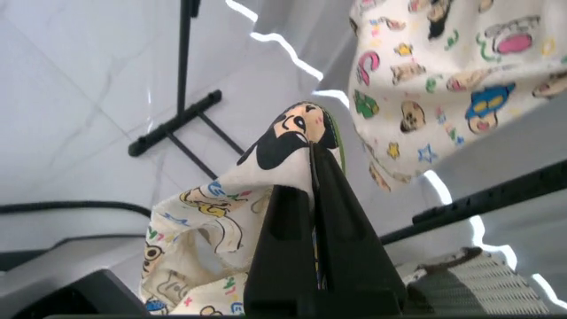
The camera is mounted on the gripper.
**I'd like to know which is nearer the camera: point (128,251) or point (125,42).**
point (128,251)

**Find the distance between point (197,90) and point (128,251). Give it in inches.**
27.7

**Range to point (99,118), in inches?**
37.3

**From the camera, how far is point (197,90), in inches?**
44.3

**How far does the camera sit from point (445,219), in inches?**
22.1

